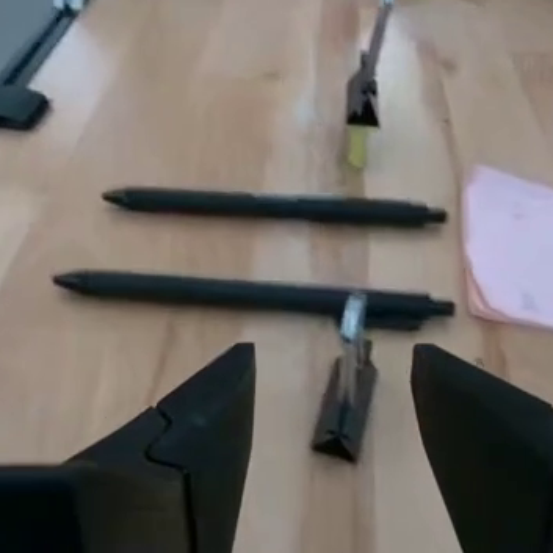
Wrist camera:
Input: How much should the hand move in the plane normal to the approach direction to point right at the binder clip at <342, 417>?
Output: 0.7 cm right; 3.9 cm down
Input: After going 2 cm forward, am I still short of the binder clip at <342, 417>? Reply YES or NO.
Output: YES
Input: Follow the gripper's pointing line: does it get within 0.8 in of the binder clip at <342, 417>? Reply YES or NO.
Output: NO
